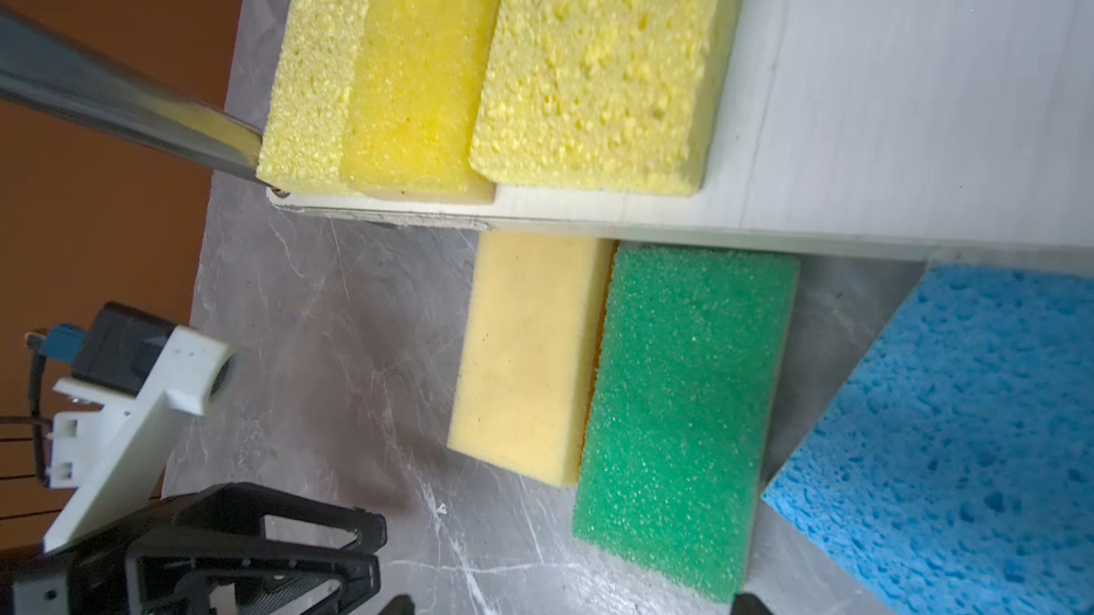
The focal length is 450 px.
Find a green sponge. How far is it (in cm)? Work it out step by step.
Pixel: (697, 306)
Edge pixels: (593, 399), (766, 430)
Apparent size = √((766 − 593)² + (430 − 399)²) = 176 px
Real size ≈ 6.8 cm
Depth = focal length × real size / apparent size = 450 × 6.8 / 176 = 17.4 cm
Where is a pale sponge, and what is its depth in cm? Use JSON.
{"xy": [522, 396], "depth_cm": 21.0}
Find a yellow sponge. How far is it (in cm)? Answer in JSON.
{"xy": [612, 43], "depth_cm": 12.6}
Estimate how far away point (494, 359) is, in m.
0.22
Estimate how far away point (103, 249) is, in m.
0.45
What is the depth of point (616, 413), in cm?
18.6
